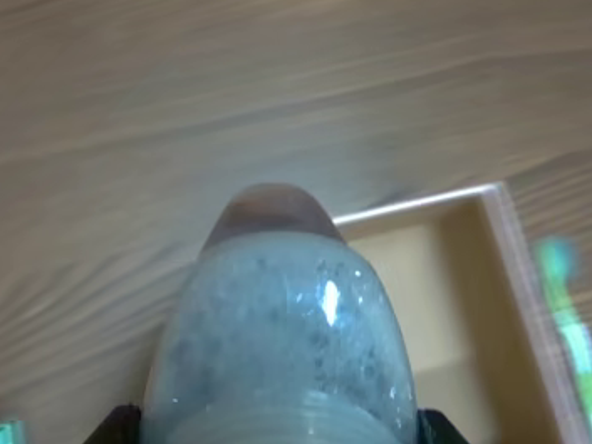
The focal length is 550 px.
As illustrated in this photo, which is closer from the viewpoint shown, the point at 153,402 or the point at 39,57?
the point at 153,402

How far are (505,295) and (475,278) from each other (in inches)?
1.67

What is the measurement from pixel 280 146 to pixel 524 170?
0.21 meters

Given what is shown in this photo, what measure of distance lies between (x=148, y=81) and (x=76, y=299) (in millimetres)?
182

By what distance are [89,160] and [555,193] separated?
0.39m

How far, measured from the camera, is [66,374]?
38.3 centimetres

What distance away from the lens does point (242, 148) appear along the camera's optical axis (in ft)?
1.45

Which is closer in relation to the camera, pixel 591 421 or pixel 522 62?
pixel 591 421

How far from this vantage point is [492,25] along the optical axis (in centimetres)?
50.3

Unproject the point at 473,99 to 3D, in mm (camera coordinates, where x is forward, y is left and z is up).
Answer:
(483, -155, 107)

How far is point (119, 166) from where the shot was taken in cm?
42.3

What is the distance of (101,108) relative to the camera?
1.417 feet

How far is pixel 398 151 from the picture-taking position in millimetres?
461

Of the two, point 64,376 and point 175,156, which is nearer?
point 64,376

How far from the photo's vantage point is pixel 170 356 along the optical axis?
0.09 metres

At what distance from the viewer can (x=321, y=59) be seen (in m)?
0.47

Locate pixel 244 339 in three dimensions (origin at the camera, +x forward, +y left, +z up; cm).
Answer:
(8.7, 0.8, -1.9)

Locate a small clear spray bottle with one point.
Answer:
(285, 382)
